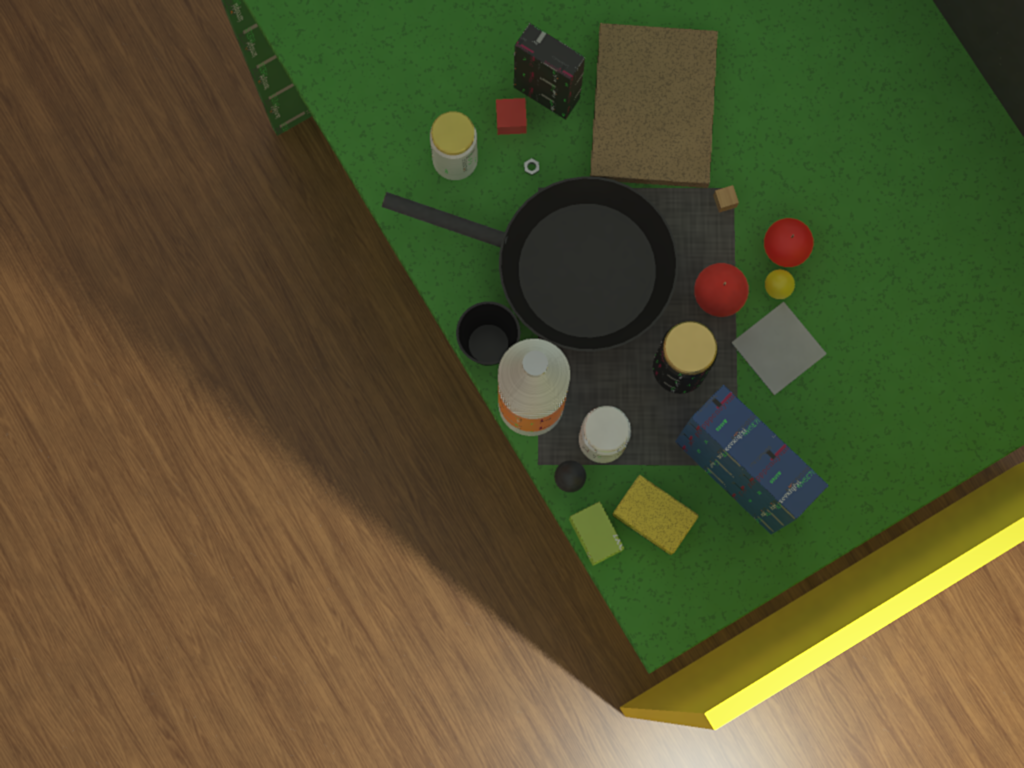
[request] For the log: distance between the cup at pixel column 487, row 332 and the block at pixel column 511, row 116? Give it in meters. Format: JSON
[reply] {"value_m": 0.30}
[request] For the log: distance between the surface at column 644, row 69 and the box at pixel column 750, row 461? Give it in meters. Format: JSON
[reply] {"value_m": 0.61}
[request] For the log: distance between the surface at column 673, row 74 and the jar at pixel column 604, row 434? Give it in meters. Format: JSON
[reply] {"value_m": 0.53}
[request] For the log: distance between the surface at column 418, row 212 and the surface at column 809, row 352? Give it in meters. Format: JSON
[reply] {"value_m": 0.56}
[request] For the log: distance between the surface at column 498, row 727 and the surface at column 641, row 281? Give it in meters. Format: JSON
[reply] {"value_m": 1.14}
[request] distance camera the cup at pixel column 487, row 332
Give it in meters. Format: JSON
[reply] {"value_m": 2.56}
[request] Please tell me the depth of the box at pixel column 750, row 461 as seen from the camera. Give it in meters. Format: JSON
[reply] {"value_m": 2.31}
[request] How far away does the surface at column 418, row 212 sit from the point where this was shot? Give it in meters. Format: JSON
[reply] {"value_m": 2.52}
